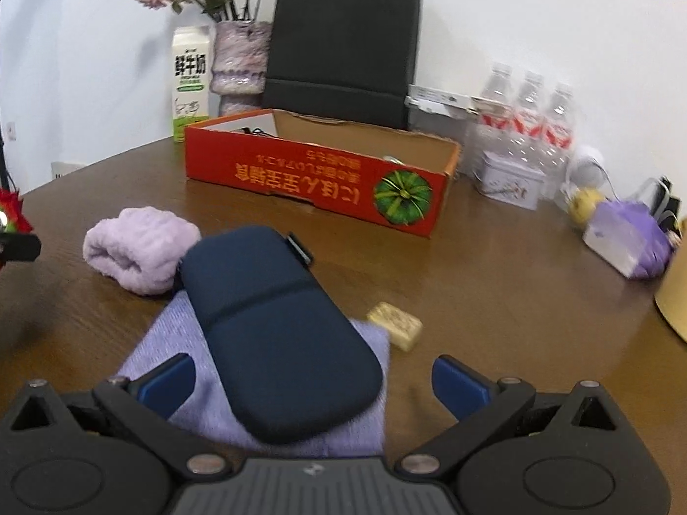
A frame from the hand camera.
1. Of the two, the small cream block located at (395, 325) and the pouch located at (275, 330), which one is farther back?
The small cream block.
2. What's the actual width across the pouch located at (275, 330) in cm? Roughly is fine.
Roughly 7 cm.
